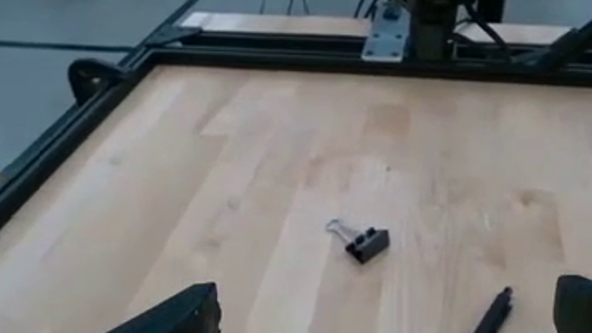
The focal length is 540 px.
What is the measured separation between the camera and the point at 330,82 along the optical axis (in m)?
0.669

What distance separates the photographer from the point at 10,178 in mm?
528

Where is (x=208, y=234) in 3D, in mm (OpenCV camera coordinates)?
(-75, 59, 465)

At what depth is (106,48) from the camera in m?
2.959

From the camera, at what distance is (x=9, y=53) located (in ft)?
9.885

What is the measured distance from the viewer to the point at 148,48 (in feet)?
2.445

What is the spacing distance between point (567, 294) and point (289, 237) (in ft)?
1.186

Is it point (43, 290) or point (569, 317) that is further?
point (43, 290)

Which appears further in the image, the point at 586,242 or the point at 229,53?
the point at 229,53

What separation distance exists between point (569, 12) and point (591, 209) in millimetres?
2594

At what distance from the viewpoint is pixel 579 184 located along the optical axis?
18.77 inches

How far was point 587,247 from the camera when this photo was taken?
413 millimetres

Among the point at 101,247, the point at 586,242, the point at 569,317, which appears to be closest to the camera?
the point at 569,317

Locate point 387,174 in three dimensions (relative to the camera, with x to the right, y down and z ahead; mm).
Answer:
(88, 8, 512)

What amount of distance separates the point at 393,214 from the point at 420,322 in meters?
0.117

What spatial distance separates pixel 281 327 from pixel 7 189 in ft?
0.998

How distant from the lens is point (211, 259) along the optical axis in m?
0.440

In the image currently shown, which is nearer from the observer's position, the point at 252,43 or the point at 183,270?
the point at 183,270

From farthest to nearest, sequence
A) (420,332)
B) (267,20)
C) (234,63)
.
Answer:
(267,20) → (234,63) → (420,332)

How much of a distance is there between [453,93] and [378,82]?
0.301 ft

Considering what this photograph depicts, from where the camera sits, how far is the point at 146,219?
488 mm

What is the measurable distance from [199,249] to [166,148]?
0.165 m

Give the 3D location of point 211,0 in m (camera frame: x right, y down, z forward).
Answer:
(-0.501, -0.992, 3.348)
